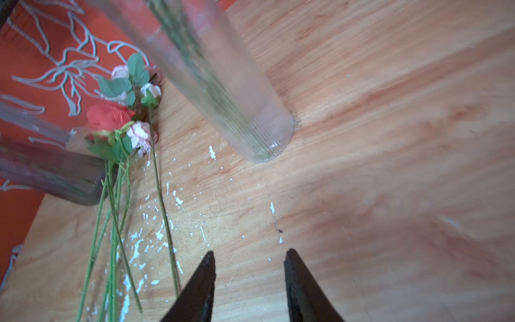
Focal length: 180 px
If the arm drove the camera straight at either of the vase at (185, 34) or the red bloom at the same speed, which would leave more time to stop before impact?
[1] the red bloom [2] the vase
Answer:
[1]
If you faced the camera, which of your ears, left or right, would be nearer to the red bloom?
[1] left [2] right
Answer:
[2]
Suppose someone nudged the vase closer to the gripper. In the camera's view, would it shift right or left?
[1] left [2] right
Answer:
[2]
Suppose the red bloom and the vase traded spots. Would the red bloom then be farther from the camera than the vase?
[1] no [2] yes
Answer:
[1]
If the red bloom were knocked straight sideways toward the closer of the photo's left and right edges, which edge would it head for, right or left?
[1] right [2] left
Answer:
[2]
